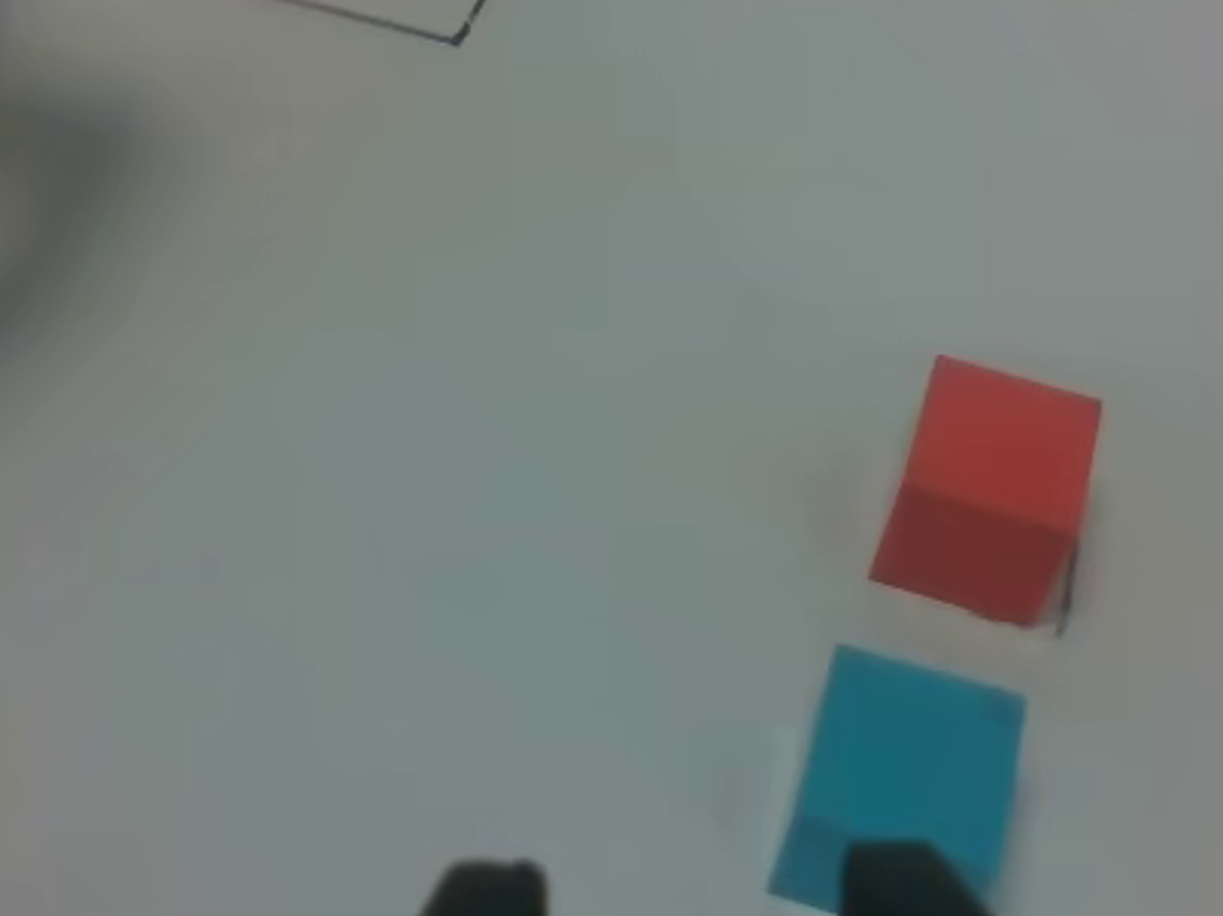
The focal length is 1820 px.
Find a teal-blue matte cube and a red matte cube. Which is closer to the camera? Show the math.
Teal-blue matte cube: pixel (905, 784), depth ≈ 36.1 cm
Red matte cube: pixel (990, 492), depth ≈ 40.7 cm
Comparison: 36.1 < 40.7
Closer to the camera: teal-blue matte cube
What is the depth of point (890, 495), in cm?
44.9
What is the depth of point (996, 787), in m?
0.362
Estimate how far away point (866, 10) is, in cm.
57.1
